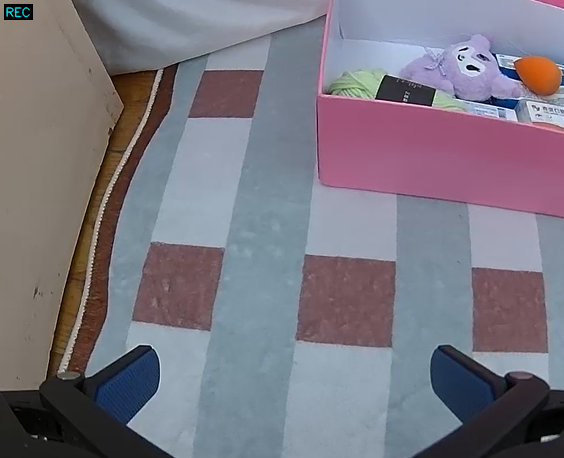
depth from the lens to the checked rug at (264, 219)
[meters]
0.348 metres.
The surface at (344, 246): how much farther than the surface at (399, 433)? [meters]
0.067 metres.
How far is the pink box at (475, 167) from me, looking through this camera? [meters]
0.293 metres.
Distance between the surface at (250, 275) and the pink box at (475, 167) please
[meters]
0.190 metres.
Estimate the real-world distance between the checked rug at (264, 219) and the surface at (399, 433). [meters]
0.197 metres.
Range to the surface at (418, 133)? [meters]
0.273 metres.
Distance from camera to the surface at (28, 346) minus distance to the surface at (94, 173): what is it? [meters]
-0.098 metres.
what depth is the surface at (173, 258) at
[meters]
0.338 metres.
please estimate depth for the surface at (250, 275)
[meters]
0.327 metres.
